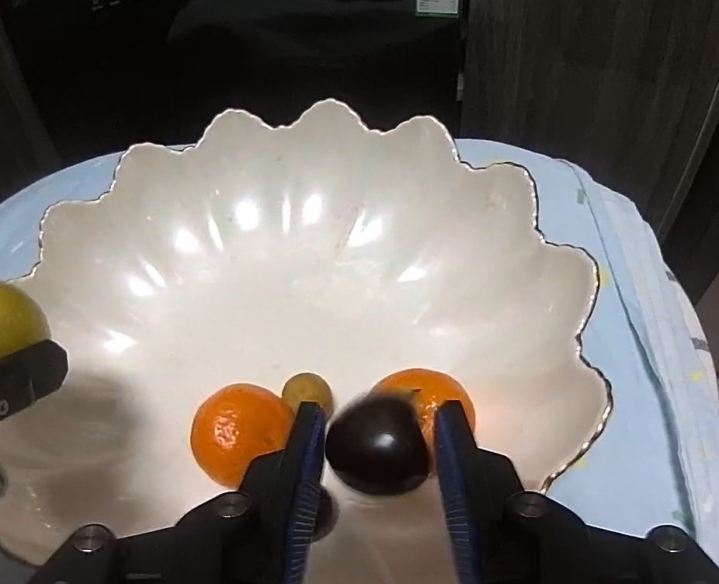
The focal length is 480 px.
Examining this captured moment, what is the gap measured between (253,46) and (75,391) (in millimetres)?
416

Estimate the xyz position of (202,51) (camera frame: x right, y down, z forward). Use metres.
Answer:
(-0.184, -0.276, 0.480)

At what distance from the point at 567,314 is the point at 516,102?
1.300 feet

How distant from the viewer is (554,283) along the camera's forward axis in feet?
0.629

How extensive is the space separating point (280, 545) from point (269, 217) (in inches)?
9.07

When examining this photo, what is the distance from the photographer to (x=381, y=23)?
17.32 inches

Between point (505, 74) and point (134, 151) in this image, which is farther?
point (505, 74)

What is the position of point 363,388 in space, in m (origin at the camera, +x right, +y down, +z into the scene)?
(0.002, 0.046, 0.224)

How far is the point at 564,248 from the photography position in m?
0.191

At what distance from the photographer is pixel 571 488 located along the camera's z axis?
185 millimetres

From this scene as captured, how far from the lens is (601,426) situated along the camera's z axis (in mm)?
135

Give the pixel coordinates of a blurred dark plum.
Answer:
[378, 444]

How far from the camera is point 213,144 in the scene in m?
0.273

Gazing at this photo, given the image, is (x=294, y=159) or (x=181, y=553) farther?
(x=294, y=159)

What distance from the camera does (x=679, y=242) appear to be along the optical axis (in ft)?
1.886

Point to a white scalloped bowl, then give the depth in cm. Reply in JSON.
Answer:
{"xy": [295, 248], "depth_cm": 27.8}

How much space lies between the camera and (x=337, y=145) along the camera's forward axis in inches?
10.72

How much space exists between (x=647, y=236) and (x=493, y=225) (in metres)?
0.127

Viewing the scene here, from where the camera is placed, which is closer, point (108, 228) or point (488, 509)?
point (488, 509)

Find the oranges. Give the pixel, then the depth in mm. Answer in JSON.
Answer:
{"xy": [238, 432], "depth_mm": 172}
